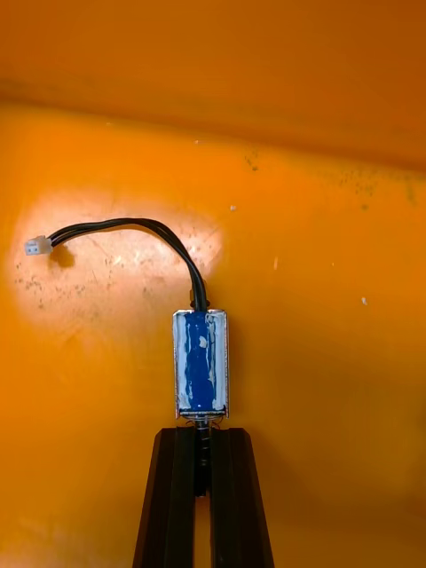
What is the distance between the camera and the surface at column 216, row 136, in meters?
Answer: Approximately 0.120m.
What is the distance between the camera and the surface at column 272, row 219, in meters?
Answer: Approximately 0.116m.
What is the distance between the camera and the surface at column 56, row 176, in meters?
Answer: Approximately 0.122m.
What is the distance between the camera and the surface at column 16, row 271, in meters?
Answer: Approximately 0.118m.
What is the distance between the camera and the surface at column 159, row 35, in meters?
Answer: Approximately 0.086m.
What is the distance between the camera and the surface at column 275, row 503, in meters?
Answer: Approximately 0.103m.
